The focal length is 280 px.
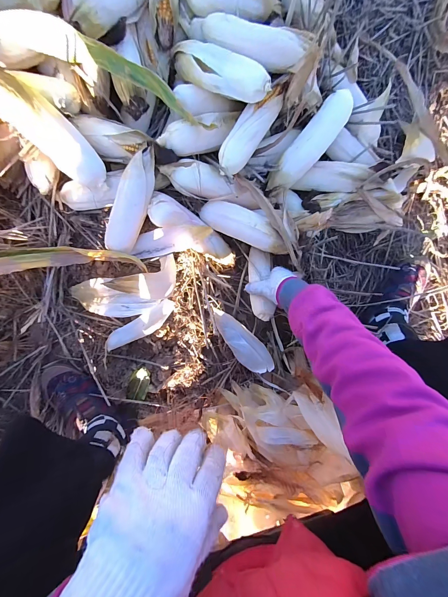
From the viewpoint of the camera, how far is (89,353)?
592 millimetres

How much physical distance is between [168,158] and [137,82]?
0.132 metres

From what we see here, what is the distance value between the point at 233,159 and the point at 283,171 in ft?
0.340

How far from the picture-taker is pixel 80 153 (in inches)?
18.89

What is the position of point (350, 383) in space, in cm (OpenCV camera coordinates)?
(15.2, 10.2, 33.2)

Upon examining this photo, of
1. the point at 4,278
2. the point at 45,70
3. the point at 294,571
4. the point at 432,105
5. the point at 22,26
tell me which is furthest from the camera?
the point at 432,105

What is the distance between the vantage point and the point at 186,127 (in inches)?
19.89

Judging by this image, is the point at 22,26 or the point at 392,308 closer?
the point at 22,26

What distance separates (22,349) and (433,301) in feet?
3.165

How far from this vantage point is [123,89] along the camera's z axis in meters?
0.487

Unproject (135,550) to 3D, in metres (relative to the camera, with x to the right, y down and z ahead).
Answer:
(-0.061, 0.173, 0.189)

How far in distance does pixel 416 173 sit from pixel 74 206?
0.748 m

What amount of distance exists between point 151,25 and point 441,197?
2.393 feet

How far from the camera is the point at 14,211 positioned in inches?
23.28

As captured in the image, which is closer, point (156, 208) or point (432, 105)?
point (156, 208)

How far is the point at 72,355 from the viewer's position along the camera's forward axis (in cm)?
60.5

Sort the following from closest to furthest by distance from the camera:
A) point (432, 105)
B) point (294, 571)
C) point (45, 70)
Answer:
point (294, 571) < point (45, 70) < point (432, 105)

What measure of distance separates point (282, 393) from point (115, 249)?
48.0 cm

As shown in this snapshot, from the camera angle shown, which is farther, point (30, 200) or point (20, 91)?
point (30, 200)

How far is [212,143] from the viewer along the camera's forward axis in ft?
1.738

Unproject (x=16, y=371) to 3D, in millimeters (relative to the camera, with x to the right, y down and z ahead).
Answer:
(-451, 160, 601)

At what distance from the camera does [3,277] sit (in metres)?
0.587

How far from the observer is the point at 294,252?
0.542 meters
